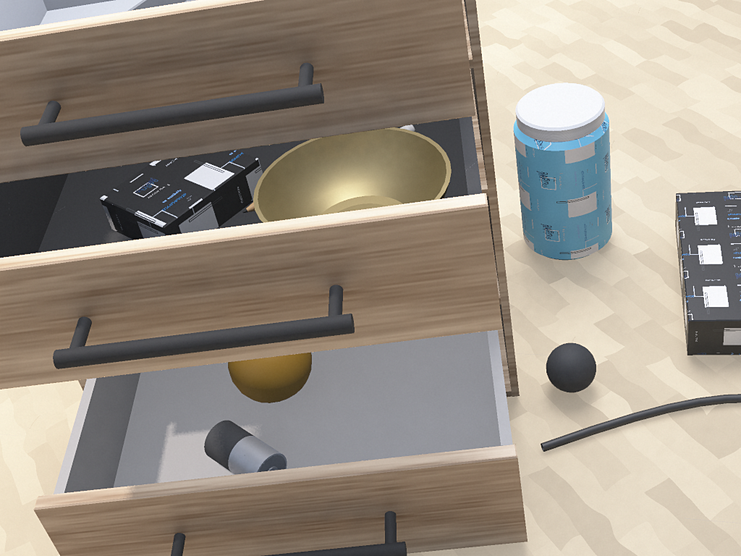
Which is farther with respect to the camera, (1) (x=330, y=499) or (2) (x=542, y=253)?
(2) (x=542, y=253)

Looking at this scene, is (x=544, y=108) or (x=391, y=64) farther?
(x=544, y=108)

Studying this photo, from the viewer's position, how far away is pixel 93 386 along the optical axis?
2.756 feet

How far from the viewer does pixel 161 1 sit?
2.571ft

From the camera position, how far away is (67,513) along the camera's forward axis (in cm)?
73.2

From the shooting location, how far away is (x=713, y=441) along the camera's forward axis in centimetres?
80.2

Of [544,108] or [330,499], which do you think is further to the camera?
[544,108]

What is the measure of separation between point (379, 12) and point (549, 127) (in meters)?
0.35

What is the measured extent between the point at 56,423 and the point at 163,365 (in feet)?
1.09

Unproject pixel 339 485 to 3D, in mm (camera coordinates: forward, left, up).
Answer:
(713, 21, -138)

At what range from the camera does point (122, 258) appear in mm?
593

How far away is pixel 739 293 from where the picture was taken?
86.2 cm

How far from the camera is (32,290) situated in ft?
2.00

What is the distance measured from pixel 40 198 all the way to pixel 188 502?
0.25 meters

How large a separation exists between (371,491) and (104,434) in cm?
25.2

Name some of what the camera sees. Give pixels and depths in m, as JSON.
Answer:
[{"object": "battery", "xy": [241, 450], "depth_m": 0.818}, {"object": "ball", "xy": [571, 368], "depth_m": 0.837}]

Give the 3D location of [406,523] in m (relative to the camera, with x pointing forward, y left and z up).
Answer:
(0.738, -0.025, -0.169)

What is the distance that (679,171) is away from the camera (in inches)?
41.90
